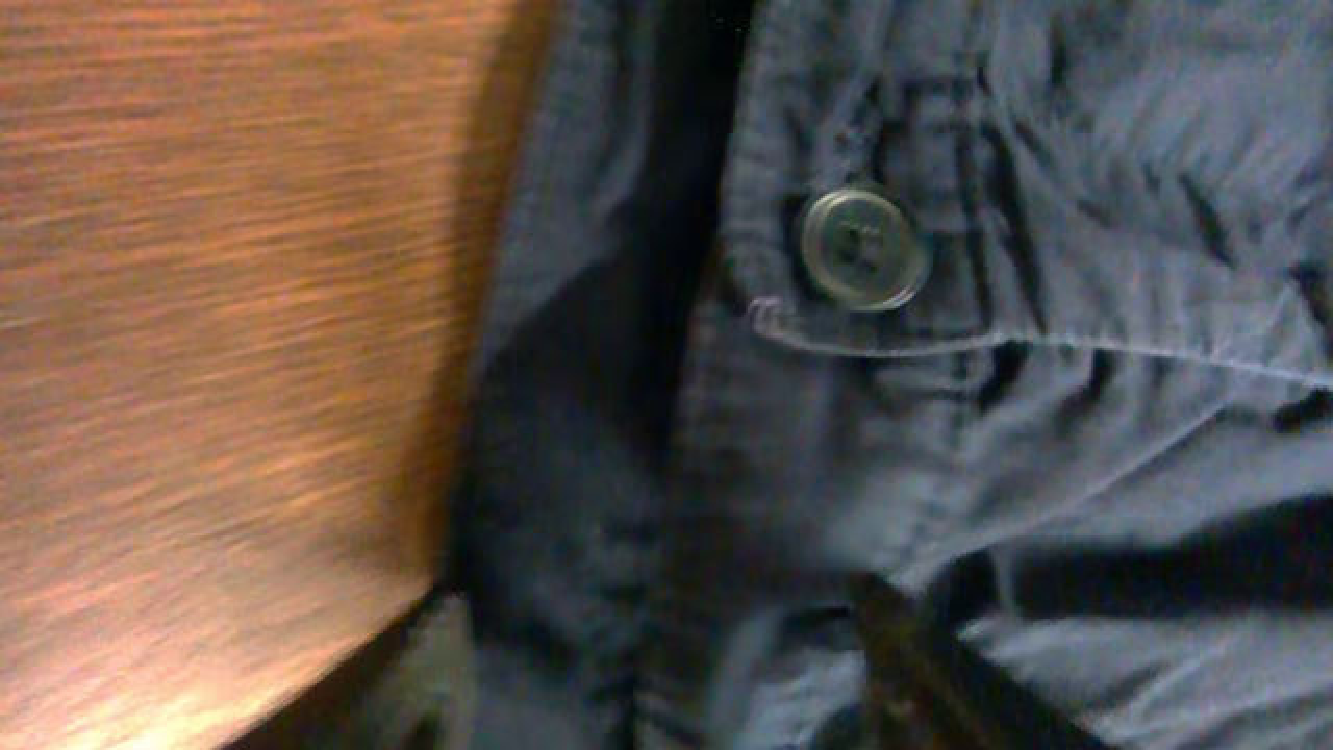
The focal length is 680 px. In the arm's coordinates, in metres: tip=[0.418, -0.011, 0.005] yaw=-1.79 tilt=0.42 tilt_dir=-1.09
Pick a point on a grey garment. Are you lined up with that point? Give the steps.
Grey garment: at (1034, 444)
Spot straight below the gripper: (632, 571)
Gap right in the picture ≈ 0.086 m
Gap up in the picture ≈ 0.013 m
Picture right, in the arm's axes = (cos(yaw), sin(yaw)) = (cos(-1.79), sin(-1.79)) = (-0.217, -0.976)
Picture up, in the arm's axes = (-sin(yaw), cos(yaw)) = (0.976, -0.217)
Move = gap right * picture right + gap up * picture up = 0.086 * (-0.217, -0.976) + 0.013 * (0.976, -0.217) = (-0.006, -0.087) m
Goal = tip + move = (0.418, -0.011) + (-0.006, -0.087) = (0.412, -0.098) m
Length of the move = sqrt((-0.006)^2 + (-0.087)^2) = 0.087 m
Lined up (within 0.02 m)? 0.087 >= 0.02, so no
